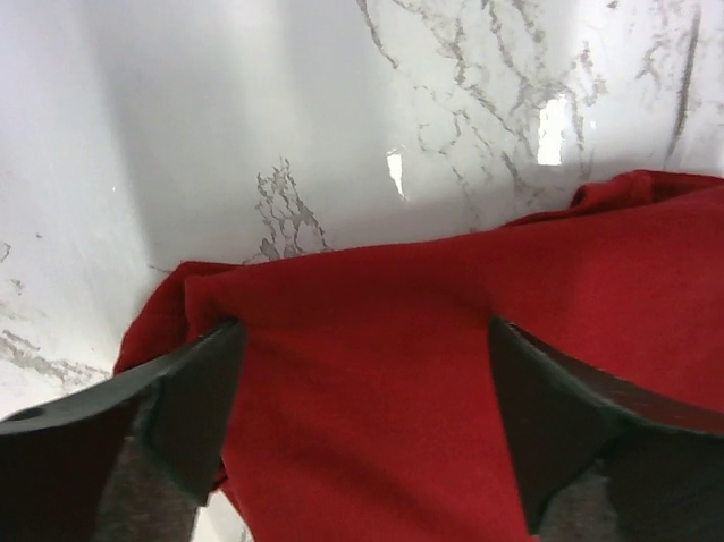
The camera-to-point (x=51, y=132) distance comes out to 12.6cm.
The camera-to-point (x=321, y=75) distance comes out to 13.5cm.
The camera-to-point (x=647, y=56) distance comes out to 15.4cm.
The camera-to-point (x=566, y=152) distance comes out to 16.3cm.
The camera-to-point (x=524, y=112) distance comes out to 15.3cm.
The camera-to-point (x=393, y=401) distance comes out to 16.2cm.
